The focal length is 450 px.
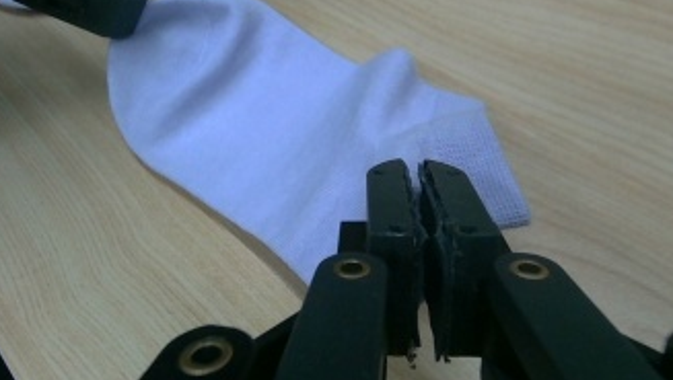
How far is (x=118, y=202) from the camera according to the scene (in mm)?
177

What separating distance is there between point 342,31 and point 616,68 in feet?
0.364

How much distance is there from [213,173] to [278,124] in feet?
0.100

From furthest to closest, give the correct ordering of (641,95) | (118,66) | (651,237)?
(118,66), (641,95), (651,237)

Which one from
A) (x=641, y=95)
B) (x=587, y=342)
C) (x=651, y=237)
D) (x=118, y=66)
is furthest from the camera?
(x=118, y=66)

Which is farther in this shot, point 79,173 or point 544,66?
point 79,173

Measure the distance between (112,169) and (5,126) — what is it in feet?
0.220

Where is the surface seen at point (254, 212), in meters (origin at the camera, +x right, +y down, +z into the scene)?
(-0.027, 0.007, 0.152)

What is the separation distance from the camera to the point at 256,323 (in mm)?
142

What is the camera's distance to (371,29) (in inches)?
7.50

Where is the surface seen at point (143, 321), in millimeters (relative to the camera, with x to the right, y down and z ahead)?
(-62, 43, 153)

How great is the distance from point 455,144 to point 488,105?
1.61 inches

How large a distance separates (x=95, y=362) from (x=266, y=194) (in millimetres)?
75

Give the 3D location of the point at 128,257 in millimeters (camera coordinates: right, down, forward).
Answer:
(-73, 24, 165)

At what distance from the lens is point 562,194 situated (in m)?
0.140

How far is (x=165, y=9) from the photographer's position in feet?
0.608

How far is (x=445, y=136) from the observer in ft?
0.433

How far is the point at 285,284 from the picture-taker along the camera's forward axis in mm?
146

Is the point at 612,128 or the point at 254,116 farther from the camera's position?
the point at 254,116

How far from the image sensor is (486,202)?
121 millimetres

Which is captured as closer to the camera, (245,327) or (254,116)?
(245,327)

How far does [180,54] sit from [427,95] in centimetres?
10.3

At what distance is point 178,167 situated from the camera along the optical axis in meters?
0.175
